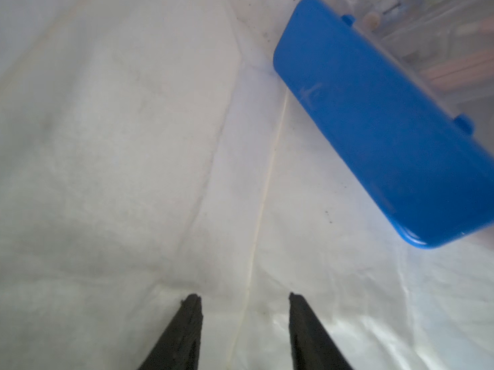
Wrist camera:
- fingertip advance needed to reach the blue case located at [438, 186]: 36 millimeters
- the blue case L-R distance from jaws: 94 millimeters right
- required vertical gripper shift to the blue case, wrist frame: 37 millimeters up
